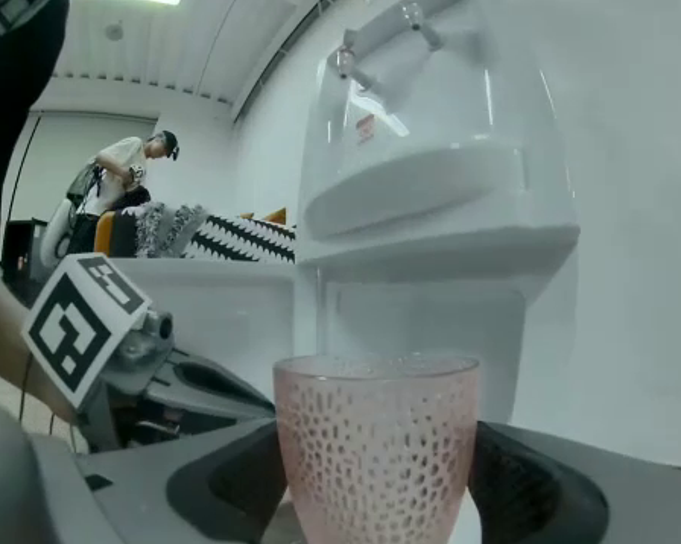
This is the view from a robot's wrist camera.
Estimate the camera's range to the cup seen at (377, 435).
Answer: Depth: 2.0 inches.
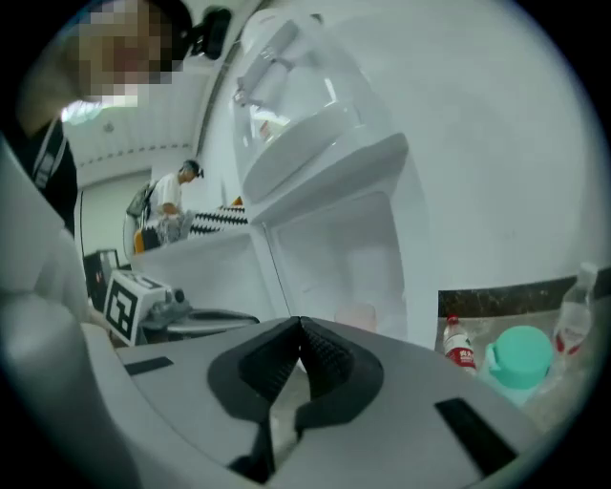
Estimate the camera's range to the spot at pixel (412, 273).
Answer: Depth: 5.5 inches.
